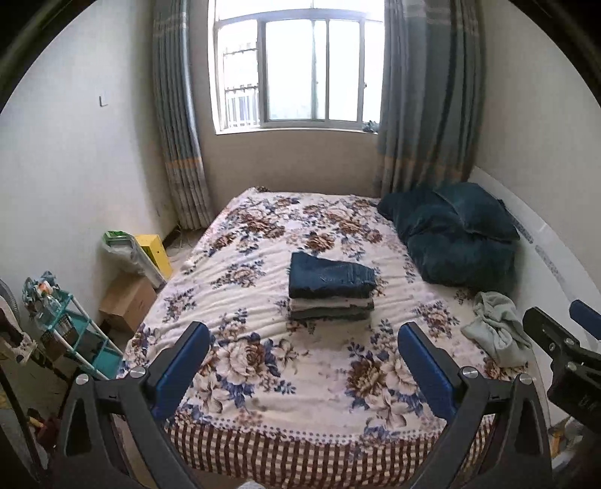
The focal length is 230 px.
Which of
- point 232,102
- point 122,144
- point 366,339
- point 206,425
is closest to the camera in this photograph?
point 206,425

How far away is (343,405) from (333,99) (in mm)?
2236

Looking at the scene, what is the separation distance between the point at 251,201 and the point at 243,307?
1.11 meters

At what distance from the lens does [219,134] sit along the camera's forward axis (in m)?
1.93

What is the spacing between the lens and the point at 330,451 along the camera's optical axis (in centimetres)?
50.6

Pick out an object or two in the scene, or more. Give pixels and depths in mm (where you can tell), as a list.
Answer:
- floral blanket [255, 240]: 1434 mm
- white headboard [552, 256]
- bed [262, 425]: 580 mm
- teal rack [75, 334]

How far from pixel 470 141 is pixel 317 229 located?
1.65 m

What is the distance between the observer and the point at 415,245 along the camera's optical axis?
1.27m

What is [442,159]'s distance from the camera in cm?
166.5

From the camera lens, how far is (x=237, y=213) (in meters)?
1.72

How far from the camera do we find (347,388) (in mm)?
698

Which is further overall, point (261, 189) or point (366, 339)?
point (261, 189)

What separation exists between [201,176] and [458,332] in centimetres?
251.3

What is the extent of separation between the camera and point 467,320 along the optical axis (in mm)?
933

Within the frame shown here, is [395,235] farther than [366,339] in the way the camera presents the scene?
Yes

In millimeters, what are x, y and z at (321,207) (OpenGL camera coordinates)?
(121, 371, -1764)

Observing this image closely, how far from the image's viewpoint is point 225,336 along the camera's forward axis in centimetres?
88.7

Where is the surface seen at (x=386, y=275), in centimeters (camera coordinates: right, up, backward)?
(43.5, -11.1, -119.1)
